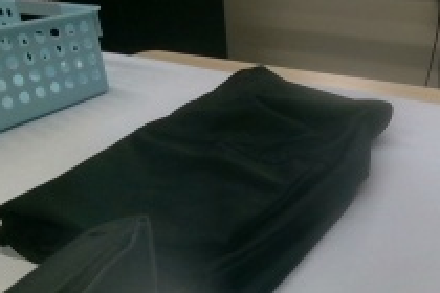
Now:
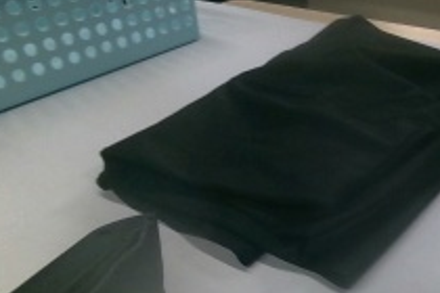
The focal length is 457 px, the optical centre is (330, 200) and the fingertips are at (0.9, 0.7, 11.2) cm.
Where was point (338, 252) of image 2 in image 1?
[234, 286]
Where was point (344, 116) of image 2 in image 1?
[243, 159]
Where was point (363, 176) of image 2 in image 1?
[257, 215]
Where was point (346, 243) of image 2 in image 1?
[241, 278]
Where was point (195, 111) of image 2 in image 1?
[99, 163]
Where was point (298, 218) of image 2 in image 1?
[195, 258]
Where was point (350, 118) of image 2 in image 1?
[249, 161]
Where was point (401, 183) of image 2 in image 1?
[293, 218]
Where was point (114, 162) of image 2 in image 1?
[11, 217]
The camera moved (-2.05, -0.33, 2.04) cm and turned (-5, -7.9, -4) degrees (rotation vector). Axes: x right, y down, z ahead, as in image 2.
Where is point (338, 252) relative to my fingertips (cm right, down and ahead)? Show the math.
Match in image 1: (234, 286)
Lens distortion: small
With the camera's turn undone = (234, 286) rotated by (5, 7.9, 4) degrees = (295, 239)
Parallax in x = 295 - 338 = -43 px
Pixels from centre = 295 - 330 = -35 px
Depth = (focal length * move right - pixels from centre * move ahead) / parallax = (457 * (-2.05) - (-35) * 2.04) / (-43) = (-936.85 - (-71.4)) / (-43) = -865.45 / (-43) = 20.1 cm
Right of the camera = (x - centre x) * depth / focal length = (338 - 330) * 20.1 / 457 = 0.4 cm
Down from the camera = (y - centre y) * depth / focal length = (252 - 200) * 20.1 / 457 = 2.3 cm
From the fingertips = (right, down, depth) - fingertips = (0.4, 2.3, 20.1) - (0.9, 0.7, 11.2) = (-0.5, 1.6, 8.9) cm
Between the fingers? no
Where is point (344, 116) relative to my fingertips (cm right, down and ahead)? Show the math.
Match in image 1: (243, 159)
Lens distortion: small
With the camera's turn undone = (243, 159) rotated by (5, 7.9, 4) degrees = (311, 116)
Parallax in x = 311 - 344 = -33 px
Pixels from centre = 311 - 330 = -19 px
Depth = (focal length * move right - pixels from centre * move ahead) / parallax = (457 * (-2.05) - (-19) * 2.04) / (-33) = (-936.85 - (-38.76)) / (-33) = -898.09 / (-33) = 27.2 cm
Right of the camera = (x - centre x) * depth / focal length = (344 - 330) * 27.2 / 457 = 0.8 cm
Down from the camera = (y - centre y) * depth / focal length = (116 - 200) * 27.2 / 457 = -5.0 cm
From the fingertips = (right, down, depth) - fingertips = (0.8, -5.0, 27.2) - (0.9, 0.7, 11.2) = (-0.1, -5.7, 16.0) cm
Between the fingers? no
